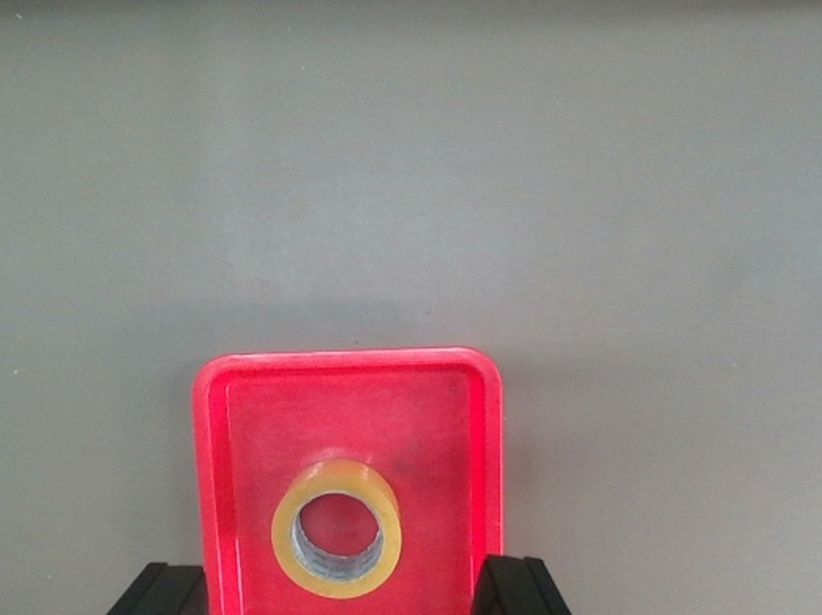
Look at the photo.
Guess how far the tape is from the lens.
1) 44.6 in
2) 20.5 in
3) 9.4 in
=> 2)
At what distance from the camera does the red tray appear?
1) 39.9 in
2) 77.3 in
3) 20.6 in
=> 3)
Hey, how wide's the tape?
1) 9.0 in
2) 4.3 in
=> 2)
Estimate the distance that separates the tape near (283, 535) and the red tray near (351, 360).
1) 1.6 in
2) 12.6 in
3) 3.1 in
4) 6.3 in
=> 4)
